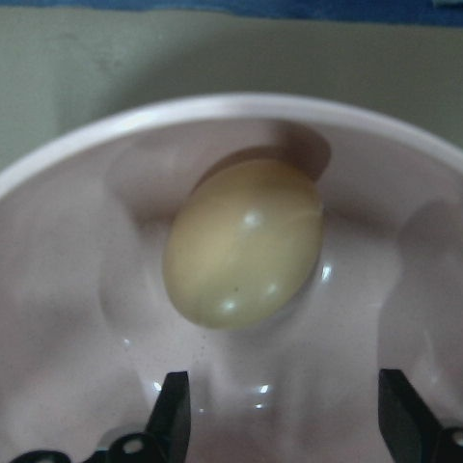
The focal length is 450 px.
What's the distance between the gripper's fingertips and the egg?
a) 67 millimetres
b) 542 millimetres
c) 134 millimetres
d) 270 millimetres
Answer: a
